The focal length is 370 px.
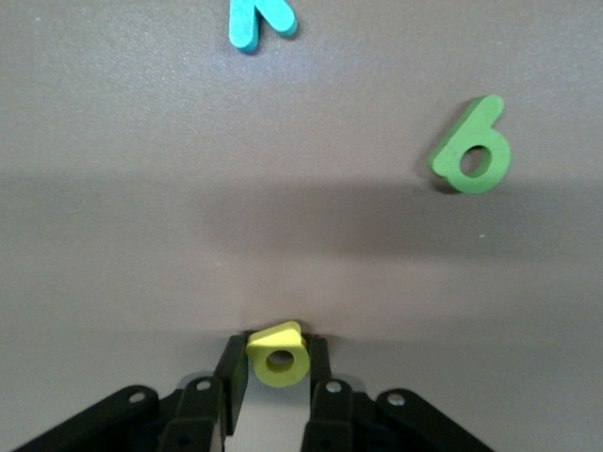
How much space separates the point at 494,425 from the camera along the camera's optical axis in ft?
0.538

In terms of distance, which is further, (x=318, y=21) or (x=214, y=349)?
(x=214, y=349)

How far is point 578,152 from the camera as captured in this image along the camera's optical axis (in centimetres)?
13.4

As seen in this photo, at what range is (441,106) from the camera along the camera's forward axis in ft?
0.438

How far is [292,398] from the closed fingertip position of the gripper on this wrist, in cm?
2.1

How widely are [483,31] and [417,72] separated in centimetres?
2.6

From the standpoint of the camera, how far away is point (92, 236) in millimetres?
155

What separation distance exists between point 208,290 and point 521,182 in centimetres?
13.3

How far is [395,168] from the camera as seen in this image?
14.0 centimetres

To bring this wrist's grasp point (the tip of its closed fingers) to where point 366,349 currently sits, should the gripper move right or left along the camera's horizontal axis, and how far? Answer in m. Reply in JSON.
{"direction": "right", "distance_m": 0.038}

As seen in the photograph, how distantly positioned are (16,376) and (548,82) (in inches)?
10.31

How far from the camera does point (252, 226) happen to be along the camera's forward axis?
14.9cm

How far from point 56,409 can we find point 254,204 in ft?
0.477

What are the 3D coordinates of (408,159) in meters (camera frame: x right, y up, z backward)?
(0.040, 0.026, -0.139)

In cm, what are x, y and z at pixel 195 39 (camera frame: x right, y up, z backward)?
(-4.0, 6.9, -13.3)

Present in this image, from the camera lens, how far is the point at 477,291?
0.490ft

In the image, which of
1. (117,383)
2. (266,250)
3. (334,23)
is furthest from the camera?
(117,383)

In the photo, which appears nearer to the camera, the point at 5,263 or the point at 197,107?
the point at 197,107

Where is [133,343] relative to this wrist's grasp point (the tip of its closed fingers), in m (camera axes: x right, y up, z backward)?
(-0.067, 0.007, -0.002)

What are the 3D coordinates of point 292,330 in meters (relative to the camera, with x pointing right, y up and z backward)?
(-0.005, -0.042, -0.150)

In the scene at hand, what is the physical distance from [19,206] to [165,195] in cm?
6.5

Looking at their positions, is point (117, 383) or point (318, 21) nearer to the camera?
point (318, 21)

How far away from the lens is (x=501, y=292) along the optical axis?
0.149m

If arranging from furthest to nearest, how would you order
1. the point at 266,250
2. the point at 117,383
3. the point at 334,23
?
1. the point at 117,383
2. the point at 266,250
3. the point at 334,23

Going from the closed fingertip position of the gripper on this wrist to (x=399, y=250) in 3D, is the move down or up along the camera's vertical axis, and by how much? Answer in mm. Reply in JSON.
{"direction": "up", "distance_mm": 51}

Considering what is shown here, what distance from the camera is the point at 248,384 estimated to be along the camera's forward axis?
0.550 ft

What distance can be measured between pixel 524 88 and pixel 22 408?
0.264 meters
